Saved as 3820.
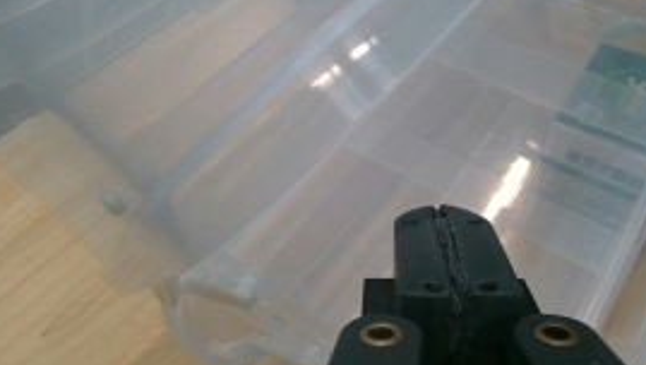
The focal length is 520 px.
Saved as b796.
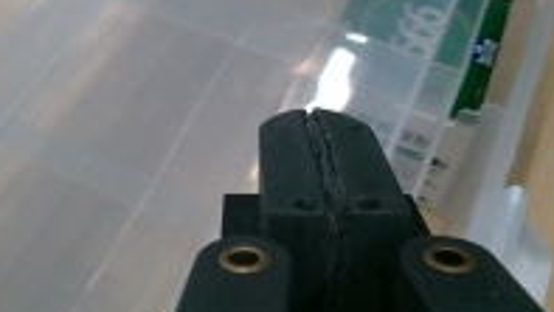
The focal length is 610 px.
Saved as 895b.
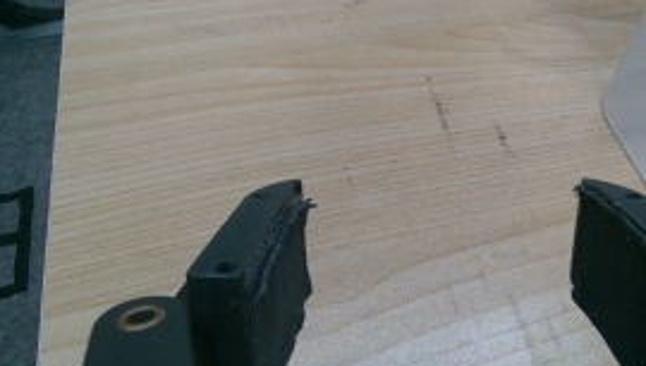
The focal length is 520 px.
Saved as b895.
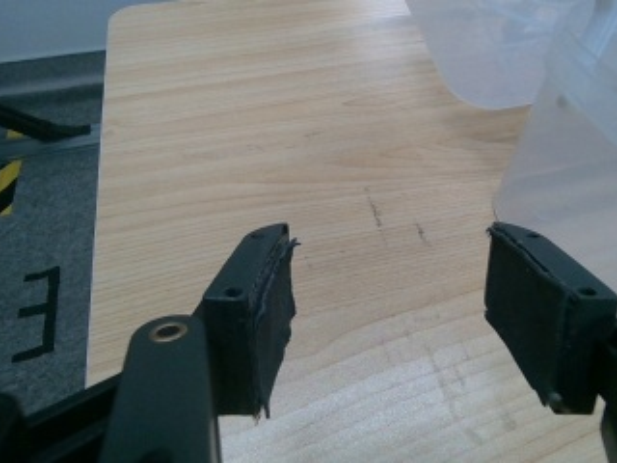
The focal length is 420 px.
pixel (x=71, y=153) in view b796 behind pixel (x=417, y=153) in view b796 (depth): 60 millimeters
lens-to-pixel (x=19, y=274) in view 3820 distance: 369 millimeters
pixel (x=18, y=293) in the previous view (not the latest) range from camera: 829 millimeters
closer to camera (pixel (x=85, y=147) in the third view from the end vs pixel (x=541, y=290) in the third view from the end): pixel (x=541, y=290) in the third view from the end
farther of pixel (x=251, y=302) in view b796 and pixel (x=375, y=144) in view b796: pixel (x=375, y=144) in view b796
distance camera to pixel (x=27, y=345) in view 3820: 336 millimeters
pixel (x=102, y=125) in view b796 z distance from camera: 361 millimeters
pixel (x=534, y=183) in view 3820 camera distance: 345 millimeters
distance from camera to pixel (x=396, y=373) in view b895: 183 millimeters
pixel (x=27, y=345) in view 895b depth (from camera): 785 millimeters
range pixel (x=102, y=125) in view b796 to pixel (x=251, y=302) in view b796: 313 millimeters
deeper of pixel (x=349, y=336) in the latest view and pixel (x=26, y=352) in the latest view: pixel (x=26, y=352) in the latest view
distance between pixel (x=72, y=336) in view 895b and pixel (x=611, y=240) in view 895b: 158 millimeters
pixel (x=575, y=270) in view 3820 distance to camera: 302 millimeters
